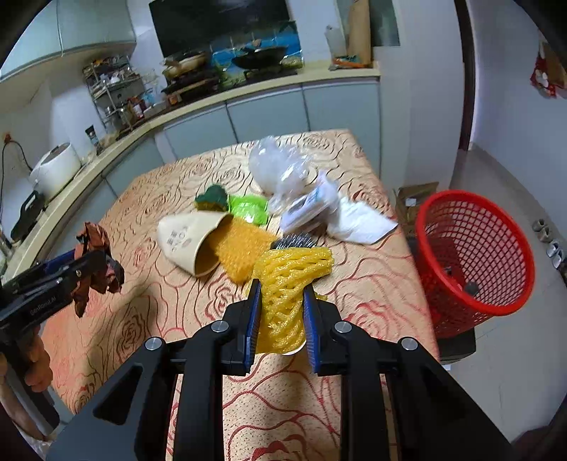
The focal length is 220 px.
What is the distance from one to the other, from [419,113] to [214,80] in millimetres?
1083

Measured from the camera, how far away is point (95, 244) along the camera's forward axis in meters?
0.153

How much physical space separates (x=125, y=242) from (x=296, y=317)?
0.377 m

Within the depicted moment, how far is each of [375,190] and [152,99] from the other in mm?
1558

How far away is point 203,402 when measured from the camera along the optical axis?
0.043m

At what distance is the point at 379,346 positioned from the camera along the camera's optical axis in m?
0.064

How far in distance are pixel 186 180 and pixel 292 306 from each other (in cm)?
42.6

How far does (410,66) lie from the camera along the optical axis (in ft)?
1.685

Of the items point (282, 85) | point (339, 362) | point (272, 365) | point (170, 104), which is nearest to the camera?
point (339, 362)

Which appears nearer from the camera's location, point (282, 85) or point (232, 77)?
point (282, 85)

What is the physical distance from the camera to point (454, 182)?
1253 mm

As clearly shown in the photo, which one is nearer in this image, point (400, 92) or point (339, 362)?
point (339, 362)

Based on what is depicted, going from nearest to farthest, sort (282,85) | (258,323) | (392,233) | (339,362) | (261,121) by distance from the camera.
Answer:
1. (339,362)
2. (258,323)
3. (392,233)
4. (282,85)
5. (261,121)

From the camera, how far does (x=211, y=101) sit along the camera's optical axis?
855mm

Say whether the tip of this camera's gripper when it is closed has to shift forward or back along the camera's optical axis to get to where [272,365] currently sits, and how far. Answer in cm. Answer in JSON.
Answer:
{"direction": "forward", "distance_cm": 2.9}

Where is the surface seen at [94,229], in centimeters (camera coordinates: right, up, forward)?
(-18.7, 0.4, 15.9)

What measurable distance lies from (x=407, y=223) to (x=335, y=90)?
694mm

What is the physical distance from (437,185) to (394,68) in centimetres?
60.5

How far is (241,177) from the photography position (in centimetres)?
38.4

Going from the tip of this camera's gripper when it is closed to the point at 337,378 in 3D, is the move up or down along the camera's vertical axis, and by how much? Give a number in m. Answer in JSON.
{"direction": "down", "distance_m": 0.077}

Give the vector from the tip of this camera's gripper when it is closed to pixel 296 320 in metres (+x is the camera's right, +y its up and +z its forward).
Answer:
(0.006, -0.007, -0.026)

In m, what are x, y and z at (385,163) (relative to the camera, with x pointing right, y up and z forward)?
(0.562, 0.376, 1.043)

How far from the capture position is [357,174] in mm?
320

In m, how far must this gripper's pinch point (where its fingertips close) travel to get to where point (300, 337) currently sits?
0.034

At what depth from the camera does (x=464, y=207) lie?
258 mm

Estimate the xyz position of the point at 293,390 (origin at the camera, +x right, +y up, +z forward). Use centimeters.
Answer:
(1.0, -12.4, 13.9)
